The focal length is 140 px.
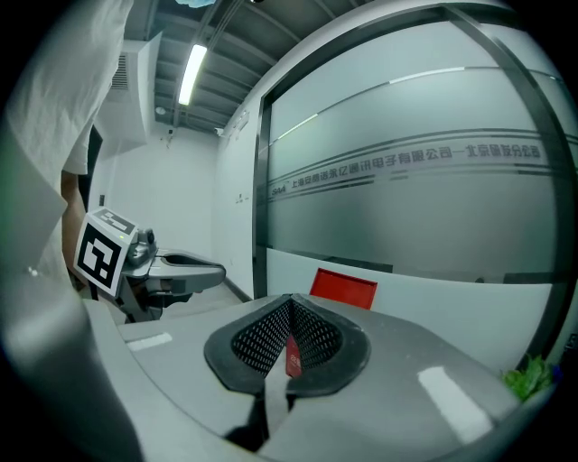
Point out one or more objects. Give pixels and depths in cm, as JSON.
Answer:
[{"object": "lid", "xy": [343, 290], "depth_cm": 70.8}]

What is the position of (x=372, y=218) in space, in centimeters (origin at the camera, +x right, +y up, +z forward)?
(43.1, 4.4, 64.1)

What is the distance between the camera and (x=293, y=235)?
106.7cm

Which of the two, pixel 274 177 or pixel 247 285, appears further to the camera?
pixel 247 285

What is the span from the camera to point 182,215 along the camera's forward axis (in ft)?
8.84

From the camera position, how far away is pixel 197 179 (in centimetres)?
286.3

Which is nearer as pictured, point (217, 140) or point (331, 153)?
point (331, 153)

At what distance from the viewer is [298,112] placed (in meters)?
1.02

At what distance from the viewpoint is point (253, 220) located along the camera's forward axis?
4.293 feet

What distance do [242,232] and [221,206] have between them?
1112mm

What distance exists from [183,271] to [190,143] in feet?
13.52

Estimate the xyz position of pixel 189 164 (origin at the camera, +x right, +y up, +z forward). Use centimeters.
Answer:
(-246.1, 154.0, 272.3)

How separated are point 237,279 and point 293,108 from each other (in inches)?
83.94

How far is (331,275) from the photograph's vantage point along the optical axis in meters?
0.79

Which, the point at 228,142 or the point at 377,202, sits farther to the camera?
the point at 228,142

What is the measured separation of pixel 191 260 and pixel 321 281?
78.5 centimetres

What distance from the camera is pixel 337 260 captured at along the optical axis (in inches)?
31.05

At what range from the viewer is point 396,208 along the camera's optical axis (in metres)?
0.55
